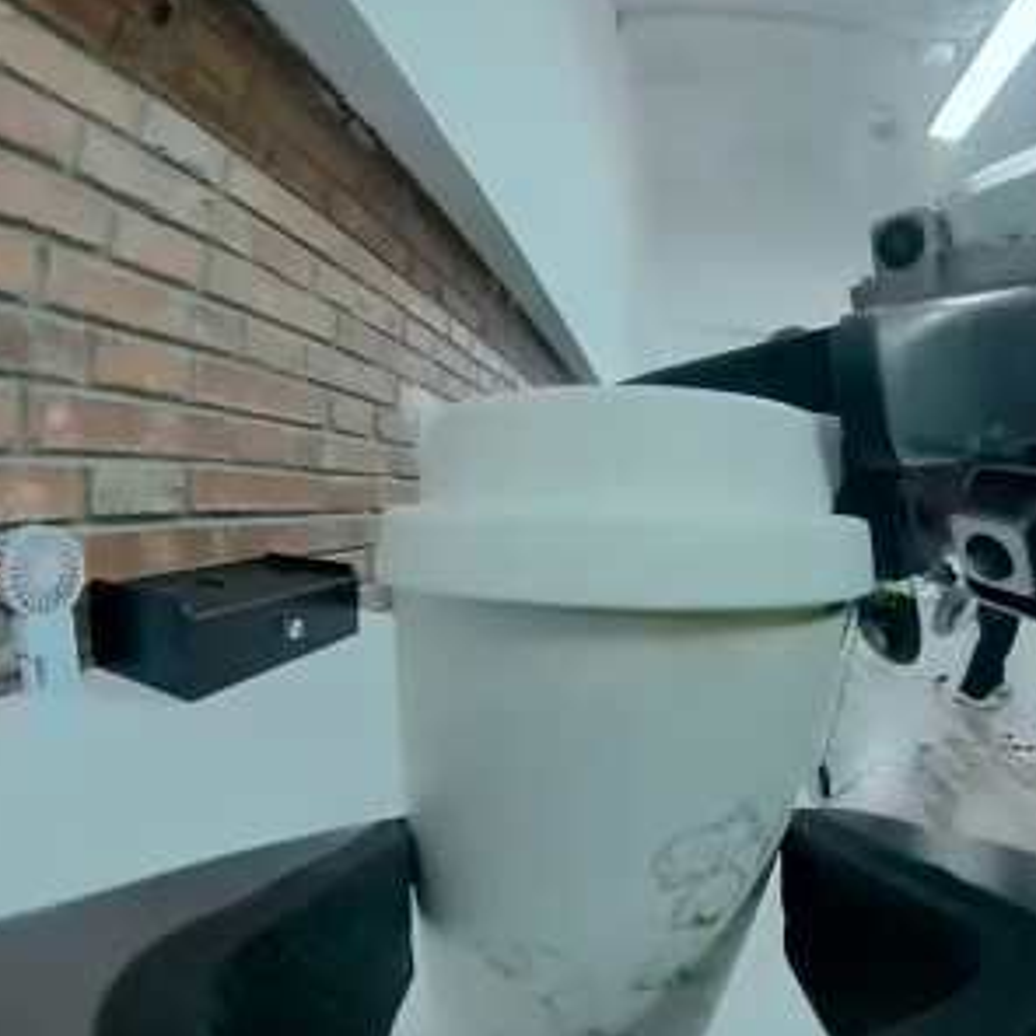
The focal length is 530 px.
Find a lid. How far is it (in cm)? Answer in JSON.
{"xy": [607, 491], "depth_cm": 5.5}
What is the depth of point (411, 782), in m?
0.074
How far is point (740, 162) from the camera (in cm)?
270.3
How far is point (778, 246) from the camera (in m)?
3.014
